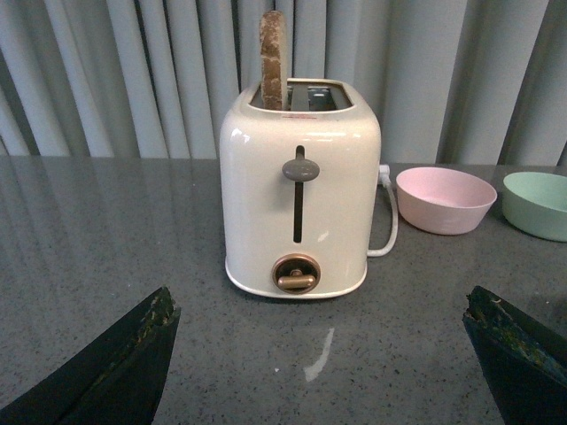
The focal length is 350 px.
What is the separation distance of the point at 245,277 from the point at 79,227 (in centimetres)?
24.3

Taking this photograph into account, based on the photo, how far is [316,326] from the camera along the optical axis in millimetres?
287

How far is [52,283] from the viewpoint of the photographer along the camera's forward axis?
1.067 feet

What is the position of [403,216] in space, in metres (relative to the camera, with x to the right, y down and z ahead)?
(0.147, -0.001, 0.433)

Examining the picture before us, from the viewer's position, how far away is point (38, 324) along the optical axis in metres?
0.282

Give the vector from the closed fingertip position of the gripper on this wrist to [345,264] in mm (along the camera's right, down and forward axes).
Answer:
(41, 16, 180)

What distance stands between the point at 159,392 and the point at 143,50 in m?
0.567

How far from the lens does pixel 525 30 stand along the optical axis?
19.42 inches

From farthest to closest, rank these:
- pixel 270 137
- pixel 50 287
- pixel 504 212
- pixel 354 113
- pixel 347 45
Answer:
pixel 347 45 → pixel 504 212 → pixel 50 287 → pixel 354 113 → pixel 270 137

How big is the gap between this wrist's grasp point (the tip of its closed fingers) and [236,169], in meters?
0.162

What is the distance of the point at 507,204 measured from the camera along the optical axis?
1.400 feet

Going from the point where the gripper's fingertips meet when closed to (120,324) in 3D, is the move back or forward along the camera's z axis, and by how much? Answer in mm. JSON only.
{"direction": "back", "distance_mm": 22}

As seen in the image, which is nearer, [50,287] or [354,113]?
[354,113]

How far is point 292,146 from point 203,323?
0.526ft

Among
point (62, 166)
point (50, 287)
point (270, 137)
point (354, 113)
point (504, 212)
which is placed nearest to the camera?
point (270, 137)

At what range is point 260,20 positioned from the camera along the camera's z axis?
28.5cm

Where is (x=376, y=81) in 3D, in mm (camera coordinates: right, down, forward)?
(154, -226, 583)

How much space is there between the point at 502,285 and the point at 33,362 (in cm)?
40.1

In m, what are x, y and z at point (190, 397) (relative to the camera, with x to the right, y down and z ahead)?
(-0.061, 0.118, 0.231)

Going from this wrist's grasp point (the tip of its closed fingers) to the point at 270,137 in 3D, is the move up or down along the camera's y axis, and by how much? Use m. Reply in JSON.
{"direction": "up", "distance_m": 0.074}

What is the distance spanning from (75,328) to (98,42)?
1.501ft

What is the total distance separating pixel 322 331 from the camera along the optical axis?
282 millimetres

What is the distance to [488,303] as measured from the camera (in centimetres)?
9.0

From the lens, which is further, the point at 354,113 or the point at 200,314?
the point at 200,314

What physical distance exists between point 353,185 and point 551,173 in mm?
539

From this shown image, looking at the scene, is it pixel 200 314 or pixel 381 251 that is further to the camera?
pixel 381 251

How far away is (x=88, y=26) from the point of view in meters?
0.523
